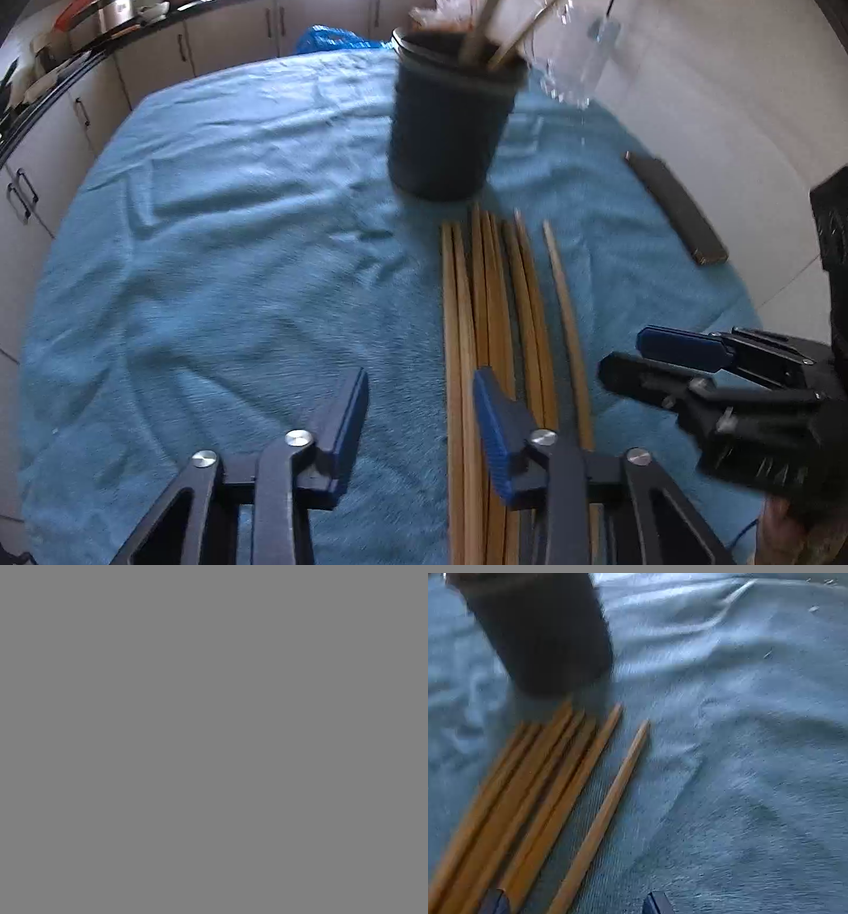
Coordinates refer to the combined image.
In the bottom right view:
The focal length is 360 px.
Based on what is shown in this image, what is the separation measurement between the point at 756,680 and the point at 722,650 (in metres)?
0.03

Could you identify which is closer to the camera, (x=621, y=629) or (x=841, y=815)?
(x=841, y=815)

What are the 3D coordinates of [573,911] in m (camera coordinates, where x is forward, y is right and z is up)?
(0.144, -0.027, -0.073)

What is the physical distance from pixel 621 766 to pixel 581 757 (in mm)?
24

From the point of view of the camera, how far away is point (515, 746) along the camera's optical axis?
207 mm

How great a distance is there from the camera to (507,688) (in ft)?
0.80

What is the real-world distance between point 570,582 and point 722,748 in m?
0.12

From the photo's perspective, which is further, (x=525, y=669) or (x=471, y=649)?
(x=471, y=649)

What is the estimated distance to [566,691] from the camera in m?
0.23

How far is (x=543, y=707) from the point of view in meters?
0.22

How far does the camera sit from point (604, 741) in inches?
7.73

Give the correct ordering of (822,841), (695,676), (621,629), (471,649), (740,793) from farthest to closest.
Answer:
1. (471,649)
2. (621,629)
3. (695,676)
4. (740,793)
5. (822,841)

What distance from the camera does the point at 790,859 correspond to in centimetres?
14.4

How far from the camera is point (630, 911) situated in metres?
0.14

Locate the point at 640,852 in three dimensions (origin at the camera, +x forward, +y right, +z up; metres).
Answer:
(0.157, 0.002, -0.049)

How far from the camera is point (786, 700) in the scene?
0.648 ft

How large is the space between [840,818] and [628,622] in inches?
7.74
